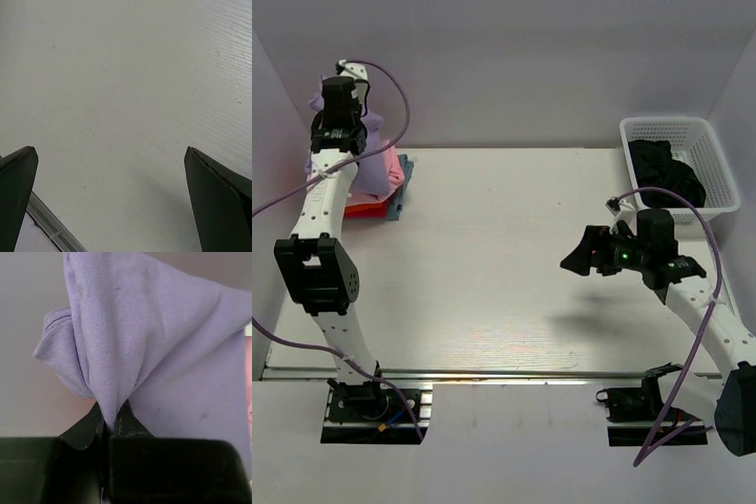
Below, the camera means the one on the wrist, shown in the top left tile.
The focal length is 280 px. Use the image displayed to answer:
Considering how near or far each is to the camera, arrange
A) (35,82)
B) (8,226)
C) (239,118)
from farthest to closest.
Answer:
(35,82) > (239,118) > (8,226)

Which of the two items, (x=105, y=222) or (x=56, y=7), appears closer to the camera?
(x=105, y=222)

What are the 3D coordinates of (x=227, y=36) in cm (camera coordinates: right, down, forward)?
(9.5, -8.4, 25.9)

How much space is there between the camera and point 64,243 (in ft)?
1.225

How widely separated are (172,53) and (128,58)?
0.054 metres

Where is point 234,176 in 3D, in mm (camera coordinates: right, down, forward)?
(40, 19, 103)

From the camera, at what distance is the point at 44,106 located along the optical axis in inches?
15.72

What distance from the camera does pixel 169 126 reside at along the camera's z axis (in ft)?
0.951

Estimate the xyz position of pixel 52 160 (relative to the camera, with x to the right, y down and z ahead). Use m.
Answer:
(-0.102, 0.049, 0.388)

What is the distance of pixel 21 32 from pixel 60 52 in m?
0.101

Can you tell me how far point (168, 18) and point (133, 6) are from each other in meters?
0.049

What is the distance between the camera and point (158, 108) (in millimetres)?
297

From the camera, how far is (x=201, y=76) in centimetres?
27.2

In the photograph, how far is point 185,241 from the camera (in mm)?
278

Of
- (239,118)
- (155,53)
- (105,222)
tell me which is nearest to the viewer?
(239,118)

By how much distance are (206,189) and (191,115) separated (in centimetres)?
16.9

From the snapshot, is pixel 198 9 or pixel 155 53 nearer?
pixel 198 9

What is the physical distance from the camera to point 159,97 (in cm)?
29.7

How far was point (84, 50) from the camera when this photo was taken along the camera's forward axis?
358 millimetres

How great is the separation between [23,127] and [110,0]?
0.229m

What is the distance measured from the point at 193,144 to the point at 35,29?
295mm

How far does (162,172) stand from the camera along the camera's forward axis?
0.294 metres

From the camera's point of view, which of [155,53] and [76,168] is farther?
[76,168]
